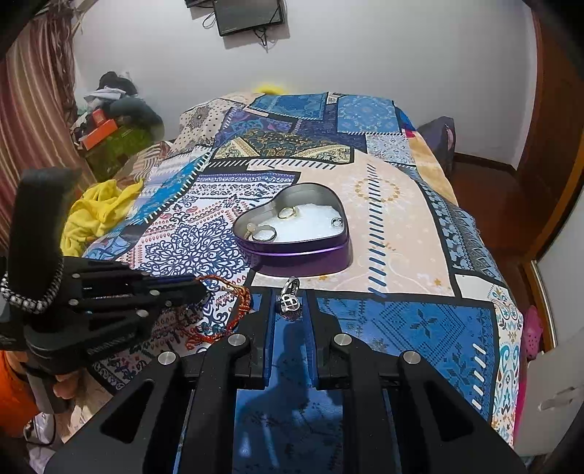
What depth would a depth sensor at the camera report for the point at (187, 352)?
~14.6 centimeters
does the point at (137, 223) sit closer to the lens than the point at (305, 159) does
yep
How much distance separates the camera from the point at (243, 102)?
~66.7 centimeters
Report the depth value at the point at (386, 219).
~20.5 centimeters
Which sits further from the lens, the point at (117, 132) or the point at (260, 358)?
the point at (117, 132)
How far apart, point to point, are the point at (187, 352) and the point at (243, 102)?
~77.1 centimeters
